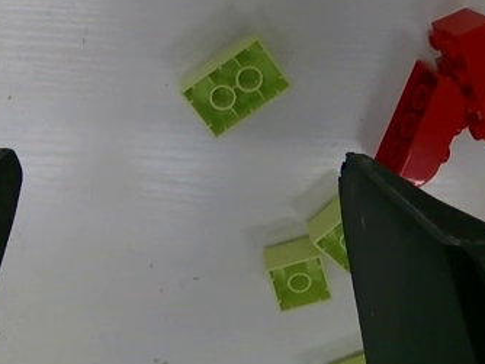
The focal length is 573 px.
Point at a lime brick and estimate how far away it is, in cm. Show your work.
Pixel: (234, 84)
Endpoints: (196, 111), (274, 58)
Apparent size = √((274 - 196)² + (111 - 58)²) = 94 px
Physical size ≈ 4.7 cm
Distance from the camera = focal length × physical size / apparent size = 573 × 4.7 / 94 = 28.6 cm
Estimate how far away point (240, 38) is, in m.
0.294
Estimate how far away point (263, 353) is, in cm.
36.2
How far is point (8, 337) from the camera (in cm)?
35.4
